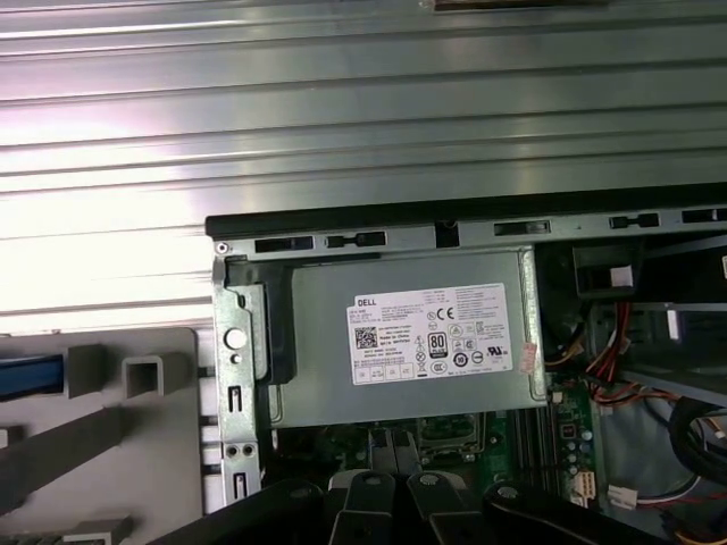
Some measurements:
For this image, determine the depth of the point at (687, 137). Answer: 391 mm
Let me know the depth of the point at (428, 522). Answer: 88 mm
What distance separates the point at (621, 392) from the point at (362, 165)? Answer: 277 mm
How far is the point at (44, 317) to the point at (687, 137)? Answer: 575 mm
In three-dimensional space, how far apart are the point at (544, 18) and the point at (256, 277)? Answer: 364 mm
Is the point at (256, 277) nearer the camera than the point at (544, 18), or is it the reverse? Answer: the point at (256, 277)
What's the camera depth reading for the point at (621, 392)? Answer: 348 mm
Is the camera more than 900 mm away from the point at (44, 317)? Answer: no
